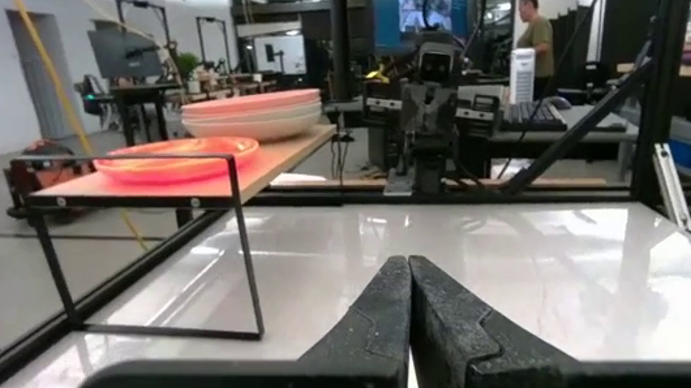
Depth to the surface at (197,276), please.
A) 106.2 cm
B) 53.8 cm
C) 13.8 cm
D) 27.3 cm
B) 53.8 cm
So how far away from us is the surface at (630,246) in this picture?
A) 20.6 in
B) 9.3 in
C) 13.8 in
A) 20.6 in
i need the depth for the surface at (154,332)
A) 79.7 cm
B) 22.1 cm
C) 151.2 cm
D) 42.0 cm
D) 42.0 cm
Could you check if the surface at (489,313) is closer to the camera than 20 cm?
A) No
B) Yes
B) Yes
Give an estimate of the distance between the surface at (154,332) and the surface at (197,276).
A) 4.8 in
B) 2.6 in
A) 4.8 in
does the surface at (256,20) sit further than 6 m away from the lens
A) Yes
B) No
B) No
